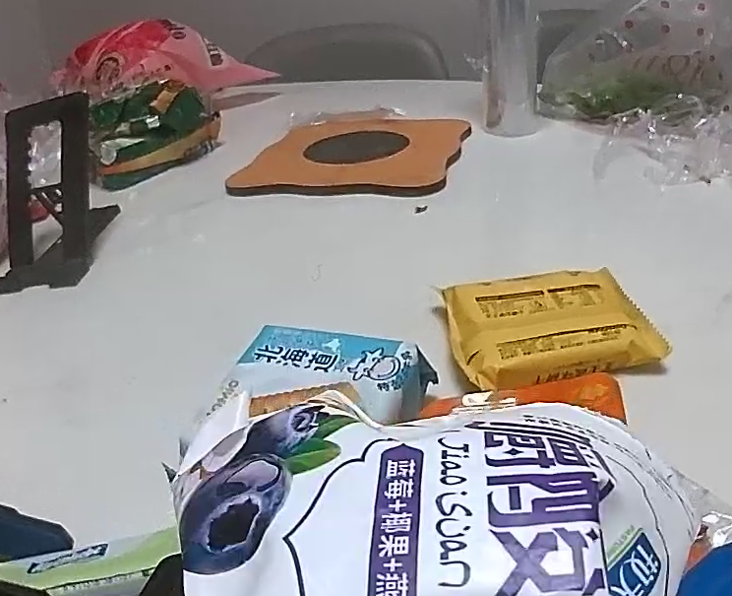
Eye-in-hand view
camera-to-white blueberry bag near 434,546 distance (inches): 2.6
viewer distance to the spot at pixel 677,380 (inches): 9.7
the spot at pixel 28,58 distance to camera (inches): 57.0
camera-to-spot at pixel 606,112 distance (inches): 22.1
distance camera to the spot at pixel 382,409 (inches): 7.7
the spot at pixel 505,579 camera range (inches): 2.4
